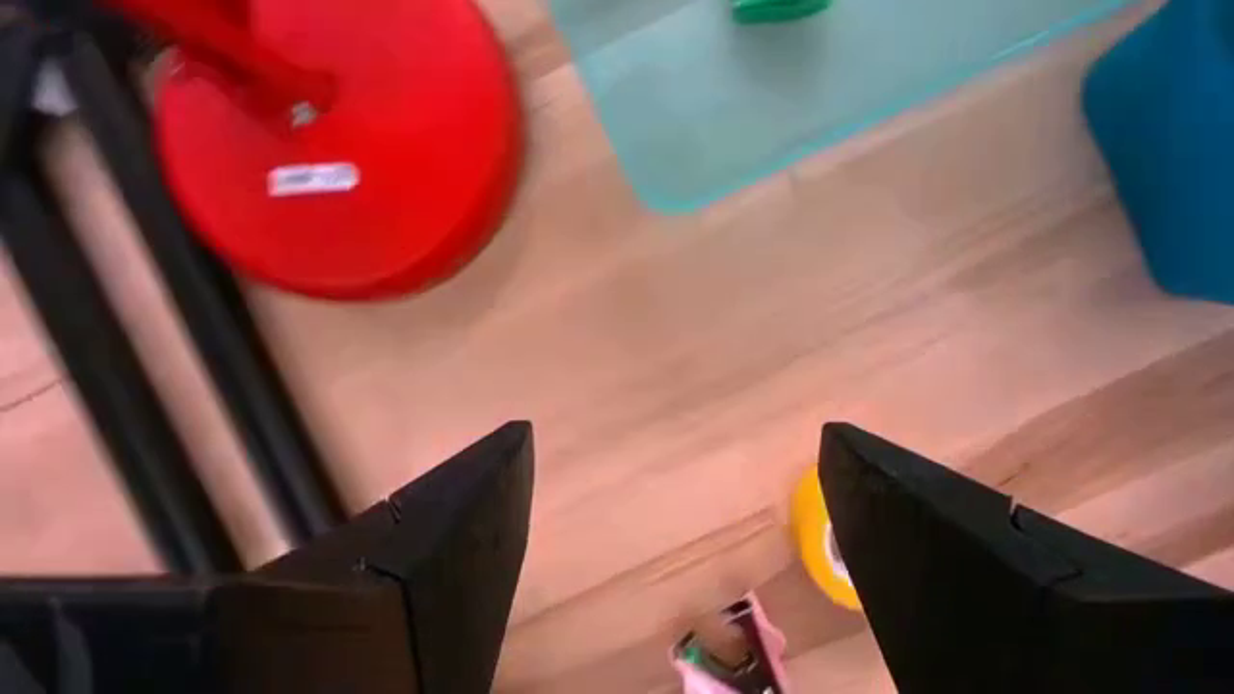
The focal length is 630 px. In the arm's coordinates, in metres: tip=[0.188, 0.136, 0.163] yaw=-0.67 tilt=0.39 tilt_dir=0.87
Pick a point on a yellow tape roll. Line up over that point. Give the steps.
Yellow tape roll: at (816, 548)
Going straight down, the gripper lands at: (640, 412)
Error right in the picture ≈ 0.070 m
Error up in the picture ≈ -0.054 m
Picture right, in the arm's axes = (cos(yaw), sin(yaw)) = (cos(-0.67), sin(-0.67)) = (0.784, -0.621)
Picture up, in the arm's axes = (-sin(yaw), cos(yaw)) = (0.621, 0.784)
Move = error right × picture right + error up × picture up = 0.070 × (0.784, -0.621) + (-0.054) × (0.621, 0.784) = (0.021, -0.086) m
New position = tip + move = (0.188, 0.136) + (0.021, -0.086) = (0.209, 0.050) m
Length of the move = √(0.021² + (-0.086)²) = 0.089 m
Already lined up (within 0.02 m)? 0.089 ≥ 0.02, so no
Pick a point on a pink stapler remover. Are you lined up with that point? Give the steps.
Pink stapler remover: at (760, 656)
Going straight down, the gripper lands at: (640, 412)
Error right in the picture ≈ 0.051 m
Error up in the picture ≈ -0.103 m
Picture right, in the arm's axes = (cos(yaw), sin(yaw)) = (cos(-0.67), sin(-0.67)) = (0.784, -0.621)
Picture up, in the arm's axes = (-sin(yaw), cos(yaw)) = (0.621, 0.784)
Move = error right × picture right + error up × picture up = 0.051 × (0.784, -0.621) + (-0.103) × (0.621, 0.784) = (-0.024, -0.112) m
New position = tip + move = (0.188, 0.136) + (-0.024, -0.112) = (0.164, 0.024) m
Length of the move = √((-0.024)² + (-0.112)²) = 0.115 m
Lined up (within 0.02 m)? 0.115 ≥ 0.02, so no
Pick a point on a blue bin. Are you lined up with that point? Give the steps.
Blue bin: at (1159, 87)
Going straight down, the gripper lands at: (640, 412)
Error right in the picture ≈ 0.184 m
Error up in the picture ≈ 0.119 m
Picture right, in the arm's axes = (cos(yaw), sin(yaw)) = (cos(-0.67), sin(-0.67)) = (0.784, -0.621)
Picture up, in the arm's axes = (-sin(yaw), cos(yaw)) = (0.621, 0.784)
Move = error right × picture right + error up × picture up = 0.184 × (0.784, -0.621) + 0.119 × (0.621, 0.784) = (0.218, -0.021) m
New position = tip + move = (0.188, 0.136) + (0.218, -0.021) = (0.406, 0.115) m
Length of the move = √(0.218² + (-0.021)²) = 0.219 m
Lined up (within 0.02 m)? 0.219 ≥ 0.02, so no
